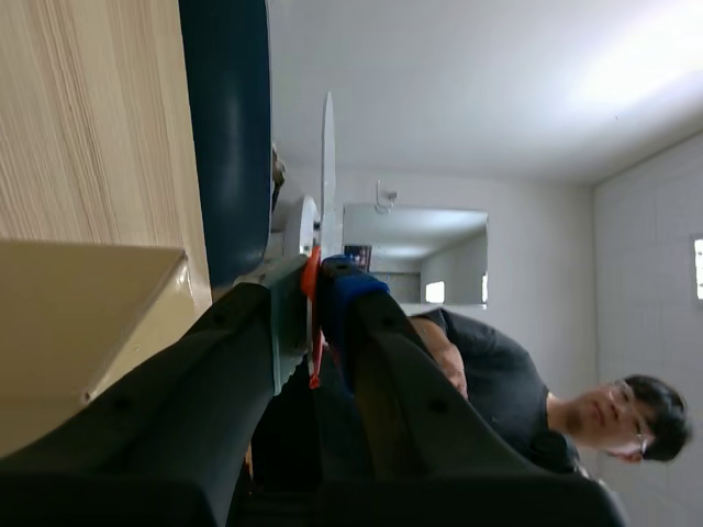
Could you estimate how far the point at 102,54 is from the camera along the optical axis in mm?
303

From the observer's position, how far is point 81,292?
0.175m

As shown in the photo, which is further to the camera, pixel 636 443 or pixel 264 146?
pixel 636 443

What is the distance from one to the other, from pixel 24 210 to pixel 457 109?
75.81 inches

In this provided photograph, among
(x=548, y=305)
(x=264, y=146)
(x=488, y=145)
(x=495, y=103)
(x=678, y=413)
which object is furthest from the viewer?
(x=548, y=305)

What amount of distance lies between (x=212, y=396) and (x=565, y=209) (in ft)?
9.734

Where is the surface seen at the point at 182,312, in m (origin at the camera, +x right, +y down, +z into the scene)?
(-0.088, 0.026, 0.215)

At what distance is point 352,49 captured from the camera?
1.577 meters

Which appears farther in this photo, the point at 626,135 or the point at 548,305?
the point at 548,305

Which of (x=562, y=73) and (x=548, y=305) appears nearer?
(x=562, y=73)

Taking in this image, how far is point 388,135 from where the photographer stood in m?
2.248

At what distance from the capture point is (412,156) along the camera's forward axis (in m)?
2.481

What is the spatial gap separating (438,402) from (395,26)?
159.8 cm

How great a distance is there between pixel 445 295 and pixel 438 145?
1093mm

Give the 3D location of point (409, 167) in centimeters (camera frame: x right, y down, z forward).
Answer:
(31.3, -57.5, 264.9)

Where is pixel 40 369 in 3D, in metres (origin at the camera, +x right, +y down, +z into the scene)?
(-0.104, 0.035, 0.138)

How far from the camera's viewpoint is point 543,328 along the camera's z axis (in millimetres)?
2612

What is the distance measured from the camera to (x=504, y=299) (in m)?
2.642

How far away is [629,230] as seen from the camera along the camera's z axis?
7.778 ft

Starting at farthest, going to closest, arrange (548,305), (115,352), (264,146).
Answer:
(548,305)
(264,146)
(115,352)

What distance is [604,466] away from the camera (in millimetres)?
2405

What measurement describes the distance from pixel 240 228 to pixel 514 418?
772 mm

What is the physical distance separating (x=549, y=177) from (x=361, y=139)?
1209 millimetres
